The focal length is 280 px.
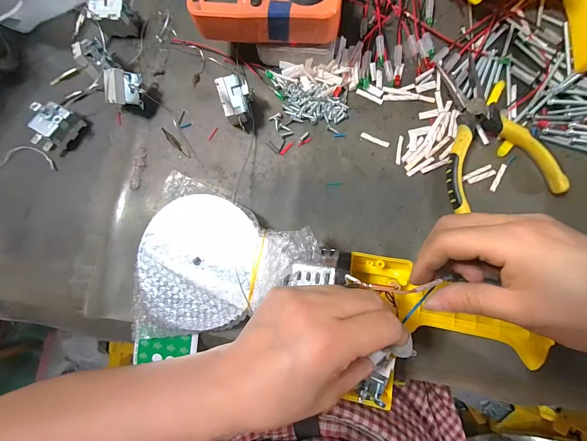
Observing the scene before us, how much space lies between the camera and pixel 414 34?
28.4 cm

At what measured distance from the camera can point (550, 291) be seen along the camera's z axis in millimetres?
141

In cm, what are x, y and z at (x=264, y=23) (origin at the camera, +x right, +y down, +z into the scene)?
(-2.5, -16.6, 23.8)

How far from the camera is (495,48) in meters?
0.28

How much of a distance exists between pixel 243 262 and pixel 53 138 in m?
0.23

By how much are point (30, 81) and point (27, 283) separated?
0.718 ft

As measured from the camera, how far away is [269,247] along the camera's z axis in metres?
0.24

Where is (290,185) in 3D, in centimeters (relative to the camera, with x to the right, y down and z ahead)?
(-0.3, -3.4, 27.8)

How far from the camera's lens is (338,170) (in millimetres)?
275

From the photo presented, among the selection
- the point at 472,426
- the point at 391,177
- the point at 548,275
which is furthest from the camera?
the point at 472,426

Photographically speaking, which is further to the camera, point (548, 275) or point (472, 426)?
point (472, 426)

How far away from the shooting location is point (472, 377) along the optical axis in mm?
258

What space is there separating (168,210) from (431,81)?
0.28 metres

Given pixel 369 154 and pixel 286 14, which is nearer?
pixel 286 14

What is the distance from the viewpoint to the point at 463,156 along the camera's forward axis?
25.4 centimetres

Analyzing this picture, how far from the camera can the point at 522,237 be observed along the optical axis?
150 millimetres

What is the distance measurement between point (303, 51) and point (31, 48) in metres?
0.30

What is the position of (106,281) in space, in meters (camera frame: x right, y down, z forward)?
(-0.179, 0.059, 0.272)

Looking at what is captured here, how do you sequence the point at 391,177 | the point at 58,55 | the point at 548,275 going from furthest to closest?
the point at 58,55, the point at 391,177, the point at 548,275

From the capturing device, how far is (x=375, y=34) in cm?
28.5

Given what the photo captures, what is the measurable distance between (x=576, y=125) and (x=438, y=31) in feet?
0.50

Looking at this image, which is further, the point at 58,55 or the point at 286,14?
the point at 58,55

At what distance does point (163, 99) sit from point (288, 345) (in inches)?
10.88
